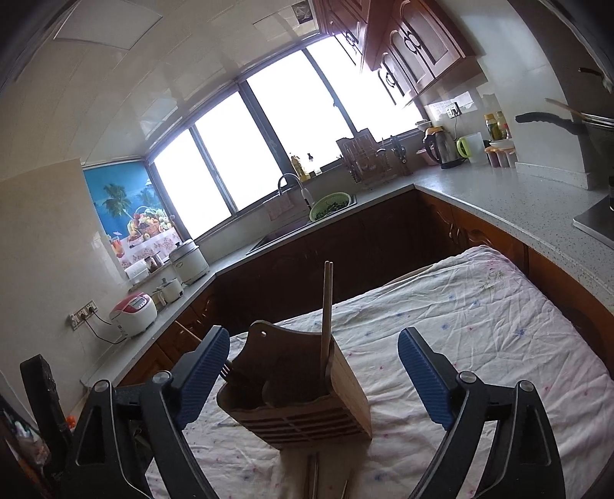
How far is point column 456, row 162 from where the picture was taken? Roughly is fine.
Close to 41 inches.

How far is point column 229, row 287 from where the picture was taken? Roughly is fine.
Close to 62 inches.

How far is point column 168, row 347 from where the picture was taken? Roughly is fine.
Close to 39 inches.

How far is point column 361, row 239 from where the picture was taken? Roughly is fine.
Close to 51 inches.

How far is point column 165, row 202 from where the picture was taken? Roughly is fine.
Close to 83 inches.

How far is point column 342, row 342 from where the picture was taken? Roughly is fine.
Close to 17 inches.

